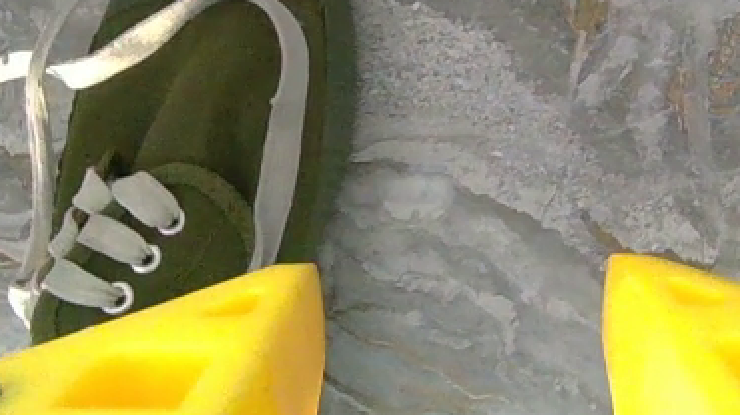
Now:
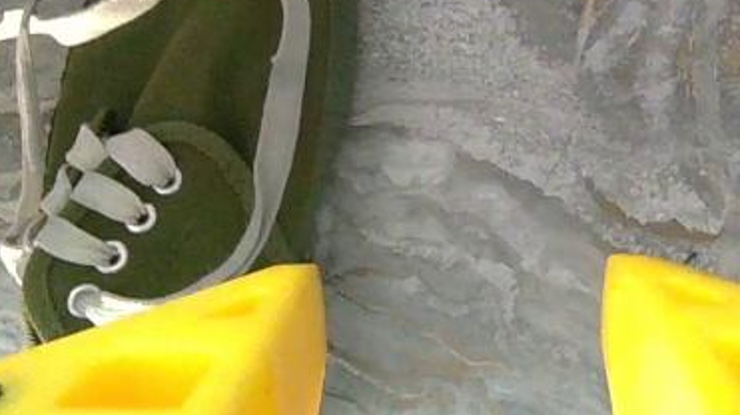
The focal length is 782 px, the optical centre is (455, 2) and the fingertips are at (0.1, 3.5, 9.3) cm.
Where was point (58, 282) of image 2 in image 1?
[65, 324]
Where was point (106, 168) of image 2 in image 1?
[111, 211]
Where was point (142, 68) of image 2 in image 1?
[146, 111]
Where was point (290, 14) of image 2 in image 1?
[288, 57]
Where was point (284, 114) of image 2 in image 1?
[284, 154]
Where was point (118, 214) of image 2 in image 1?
[123, 256]
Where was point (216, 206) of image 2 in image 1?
[219, 246]
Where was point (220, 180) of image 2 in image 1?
[223, 220]
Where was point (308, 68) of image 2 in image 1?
[306, 108]
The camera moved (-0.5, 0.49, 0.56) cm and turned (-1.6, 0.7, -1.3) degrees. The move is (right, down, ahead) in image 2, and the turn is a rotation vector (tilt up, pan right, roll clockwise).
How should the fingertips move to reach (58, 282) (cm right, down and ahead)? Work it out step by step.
Match in image 1: (65, 324)
Lens distortion: small, but the parallax is too slight for a reliable depth
Depth: about 19.7 cm
Right of the camera = (x - centre x) * depth / focal length = (58 - 455) * 19.7 / 782 = -10.0 cm
Down from the camera = (y - centre y) * depth / focal length = (282 - 2) * 19.7 / 782 = 7.1 cm
Offset = (right, down, depth) - fingertips = (-10.0, 7.1, 19.7) - (0.1, 3.5, 9.3) = (-10.1, 3.6, 10.4) cm
Between the fingers? no
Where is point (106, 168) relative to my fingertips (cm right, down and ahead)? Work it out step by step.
Match in image 1: (111, 211)
Lens distortion: small
Without the rotation = (111, 211) rotated by (1.6, -0.7, 1.3) degrees = (98, 181)
Parallax in y = 181 - 168 = 13 px
Pixels from centre = 181 - 2 = 179 px
Depth = (focal length * move down - pixels from centre * move ahead) / parallax = (782 * 0.49 - 179 * 0.56) / 13 = (383.18 - 100.24) / 13 = 282.94 / 13 = 21.8 cm
Right of the camera = (x - centre x) * depth / focal length = (106 - 455) * 21.8 / 782 = -9.7 cm
Down from the camera = (y - centre y) * depth / focal length = (168 - 2) * 21.8 / 782 = 4.6 cm
Offset = (right, down, depth) - fingertips = (-9.7, 4.6, 21.8) - (0.1, 3.5, 9.3) = (-9.8, 1.1, 12.5) cm
Between the fingers? no
